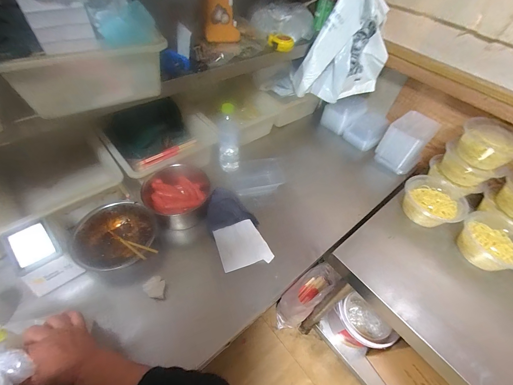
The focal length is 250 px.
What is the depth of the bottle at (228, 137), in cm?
74.8
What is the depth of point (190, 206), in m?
0.64
